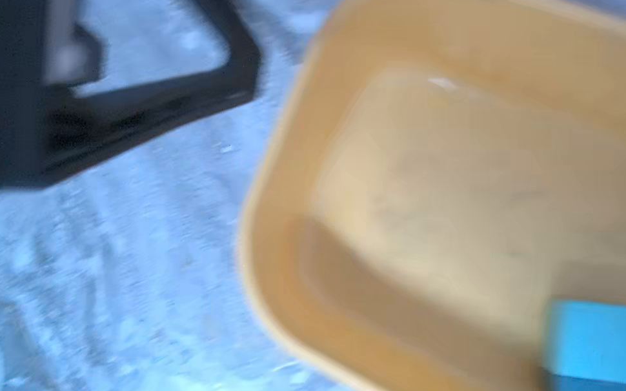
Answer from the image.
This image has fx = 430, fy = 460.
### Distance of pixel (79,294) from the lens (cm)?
around 27 centimetres

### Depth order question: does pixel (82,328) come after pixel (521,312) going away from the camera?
yes

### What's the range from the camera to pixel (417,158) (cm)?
around 24 centimetres

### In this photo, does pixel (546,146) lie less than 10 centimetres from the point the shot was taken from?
no

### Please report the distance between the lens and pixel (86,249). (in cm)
around 28 centimetres

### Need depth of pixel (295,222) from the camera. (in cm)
around 24 centimetres

